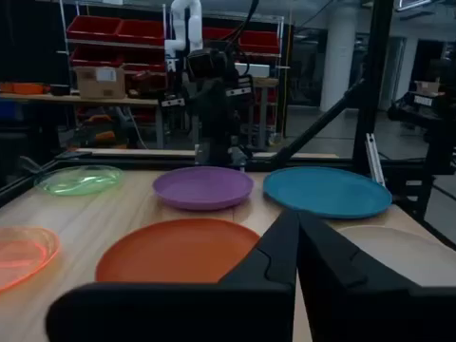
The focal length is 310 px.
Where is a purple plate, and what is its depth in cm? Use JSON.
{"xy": [199, 188], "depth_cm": 64.6}
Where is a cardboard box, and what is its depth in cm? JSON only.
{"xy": [101, 81], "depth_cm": 294.4}
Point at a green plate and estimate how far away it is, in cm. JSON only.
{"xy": [77, 180], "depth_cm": 63.8}
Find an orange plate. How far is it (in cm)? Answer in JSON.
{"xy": [180, 251], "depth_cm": 42.8}
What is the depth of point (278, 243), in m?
0.078
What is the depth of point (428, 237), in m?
0.515
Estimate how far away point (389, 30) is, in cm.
71.3
